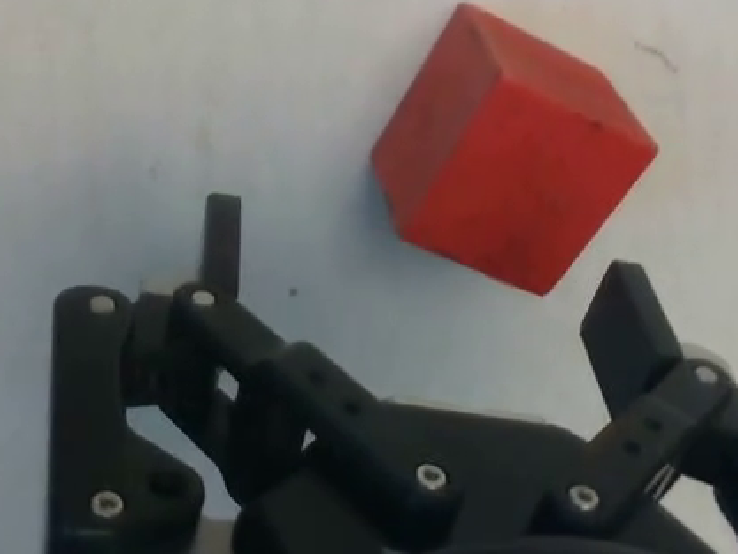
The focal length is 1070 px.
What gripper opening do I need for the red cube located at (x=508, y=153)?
2.6 inches
